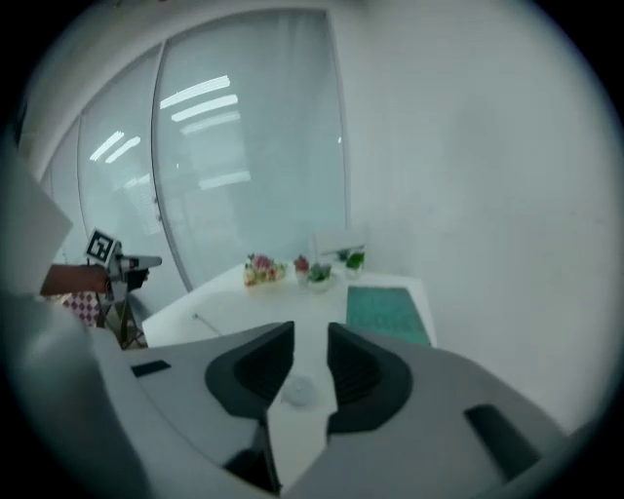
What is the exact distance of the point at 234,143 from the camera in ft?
1.954

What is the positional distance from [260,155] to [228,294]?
2.160 feet

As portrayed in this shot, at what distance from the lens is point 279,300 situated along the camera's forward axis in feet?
1.425

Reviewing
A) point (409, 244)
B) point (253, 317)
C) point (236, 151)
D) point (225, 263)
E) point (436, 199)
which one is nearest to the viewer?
point (253, 317)

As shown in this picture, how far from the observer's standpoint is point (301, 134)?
64.3 cm

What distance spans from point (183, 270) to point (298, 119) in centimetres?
110.0

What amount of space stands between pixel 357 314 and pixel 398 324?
0.300 ft

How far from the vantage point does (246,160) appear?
63.8 centimetres

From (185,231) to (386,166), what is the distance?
3.995 ft

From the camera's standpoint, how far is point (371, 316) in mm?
296

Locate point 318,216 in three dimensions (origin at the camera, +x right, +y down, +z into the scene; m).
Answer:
(0.031, -0.176, 0.805)

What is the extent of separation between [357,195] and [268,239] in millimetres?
555

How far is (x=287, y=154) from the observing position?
66.6cm

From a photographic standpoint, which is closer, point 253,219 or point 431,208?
point 431,208

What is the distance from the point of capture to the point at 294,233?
81.1 cm

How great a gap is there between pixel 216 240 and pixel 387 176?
1050 mm

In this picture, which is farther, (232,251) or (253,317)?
(232,251)

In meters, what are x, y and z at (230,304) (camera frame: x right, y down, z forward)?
(-0.267, 0.183, 0.424)

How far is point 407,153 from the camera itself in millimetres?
596

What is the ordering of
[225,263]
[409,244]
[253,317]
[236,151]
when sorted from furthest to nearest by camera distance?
[225,263] → [409,244] → [236,151] → [253,317]

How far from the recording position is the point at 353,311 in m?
0.320

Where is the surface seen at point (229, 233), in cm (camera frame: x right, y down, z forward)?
(-45.6, -8.2, 74.2)

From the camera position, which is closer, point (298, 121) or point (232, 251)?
point (298, 121)
